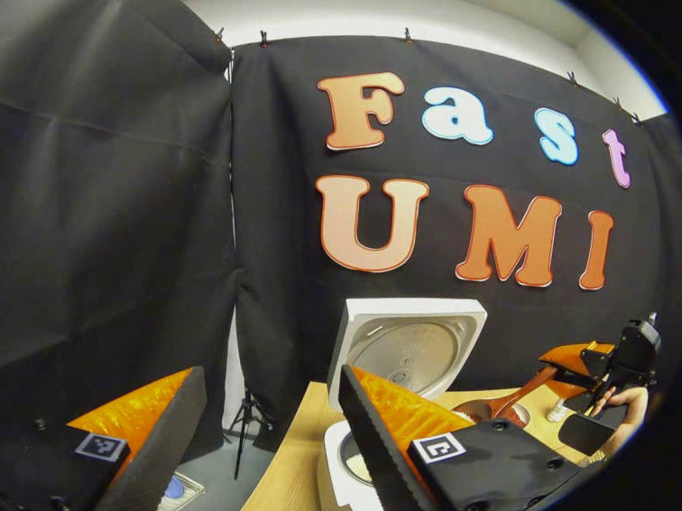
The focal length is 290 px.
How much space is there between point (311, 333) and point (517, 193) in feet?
2.727

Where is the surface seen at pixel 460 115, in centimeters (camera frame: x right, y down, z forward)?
(38.7, -45.9, 72.4)

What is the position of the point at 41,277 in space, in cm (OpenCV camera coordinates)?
(-38.2, 3.6, 22.1)

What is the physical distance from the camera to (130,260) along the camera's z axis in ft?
1.383

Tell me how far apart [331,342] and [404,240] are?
0.444 m

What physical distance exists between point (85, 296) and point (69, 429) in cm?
39.9

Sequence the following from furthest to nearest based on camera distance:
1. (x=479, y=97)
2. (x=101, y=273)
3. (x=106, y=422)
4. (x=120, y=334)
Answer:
(x=479, y=97)
(x=120, y=334)
(x=101, y=273)
(x=106, y=422)

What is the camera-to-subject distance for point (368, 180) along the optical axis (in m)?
0.809

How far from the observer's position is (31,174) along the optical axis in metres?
0.190

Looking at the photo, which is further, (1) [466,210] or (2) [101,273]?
(1) [466,210]

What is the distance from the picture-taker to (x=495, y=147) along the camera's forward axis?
71.8cm

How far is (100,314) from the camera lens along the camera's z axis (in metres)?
0.343

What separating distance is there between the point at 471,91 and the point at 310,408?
1.133 metres

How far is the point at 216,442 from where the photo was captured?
966 millimetres

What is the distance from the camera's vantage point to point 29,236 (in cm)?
20.0

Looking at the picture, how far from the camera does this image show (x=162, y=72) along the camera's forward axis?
1.405 ft

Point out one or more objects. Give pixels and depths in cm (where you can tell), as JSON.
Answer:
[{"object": "wooden spoon", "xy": [504, 406]}, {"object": "white rice cooker", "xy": [345, 504]}, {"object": "tripod", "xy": [244, 423], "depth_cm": 101.0}]

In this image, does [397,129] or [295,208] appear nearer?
[397,129]
